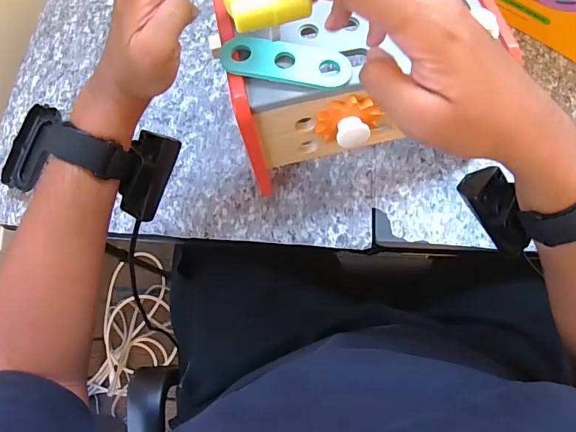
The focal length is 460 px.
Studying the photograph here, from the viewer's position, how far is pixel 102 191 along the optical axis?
0.994ft

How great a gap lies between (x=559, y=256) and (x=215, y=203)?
333 millimetres

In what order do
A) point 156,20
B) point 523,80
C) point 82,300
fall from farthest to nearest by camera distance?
1. point 82,300
2. point 156,20
3. point 523,80

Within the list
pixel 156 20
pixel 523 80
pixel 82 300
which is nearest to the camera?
pixel 523 80

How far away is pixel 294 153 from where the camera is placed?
0.403 m

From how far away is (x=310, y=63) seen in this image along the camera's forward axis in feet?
1.087

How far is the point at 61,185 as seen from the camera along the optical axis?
0.925 feet

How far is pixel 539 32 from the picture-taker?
0.494 meters

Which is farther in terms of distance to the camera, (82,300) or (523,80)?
(82,300)

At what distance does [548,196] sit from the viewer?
22.5 centimetres

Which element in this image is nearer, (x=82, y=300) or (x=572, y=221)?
(x=572, y=221)

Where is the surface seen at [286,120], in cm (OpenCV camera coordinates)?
(-0.1, -7.6, 35.7)

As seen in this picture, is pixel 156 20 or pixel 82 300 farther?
pixel 82 300

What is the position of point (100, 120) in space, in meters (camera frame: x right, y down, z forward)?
(-0.126, -0.064, 0.282)

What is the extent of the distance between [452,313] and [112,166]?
0.395 m

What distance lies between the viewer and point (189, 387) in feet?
1.467

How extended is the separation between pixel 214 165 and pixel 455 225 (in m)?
0.262

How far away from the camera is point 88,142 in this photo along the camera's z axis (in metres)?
0.285

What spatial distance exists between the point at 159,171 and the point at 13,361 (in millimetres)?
183

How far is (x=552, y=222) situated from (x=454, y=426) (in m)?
0.133

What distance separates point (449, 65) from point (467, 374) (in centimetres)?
20.7

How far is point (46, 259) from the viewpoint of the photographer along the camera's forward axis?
27.9 cm

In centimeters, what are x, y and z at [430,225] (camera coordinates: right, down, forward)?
(14.6, 1.0, 45.2)
